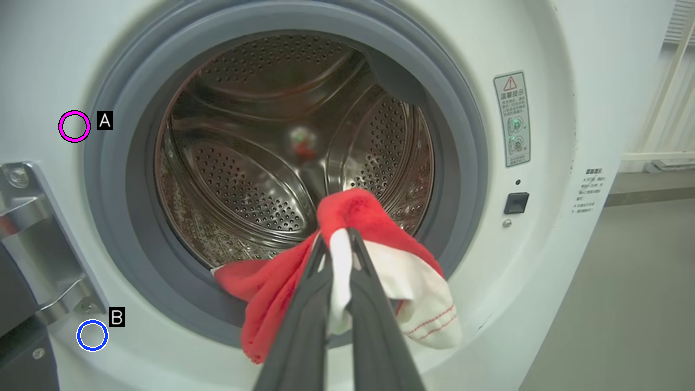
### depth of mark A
16.9 cm

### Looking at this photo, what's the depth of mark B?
23.6 cm

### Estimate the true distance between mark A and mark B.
19.5 cm

